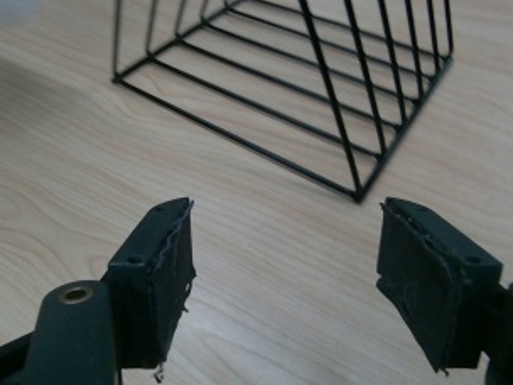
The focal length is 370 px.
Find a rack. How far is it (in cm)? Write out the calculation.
Pixel: (302, 73)
Opposite edges: (151, 100), (426, 100)
Size in the image = 426 − 151 = 275 px
Real size ≈ 18.3 cm
Distance = focal length × real size / size in the image = 370 × 18.3 / 275 = 24.6 cm
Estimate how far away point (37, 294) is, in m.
0.167
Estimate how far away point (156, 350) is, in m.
0.072
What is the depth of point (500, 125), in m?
0.228
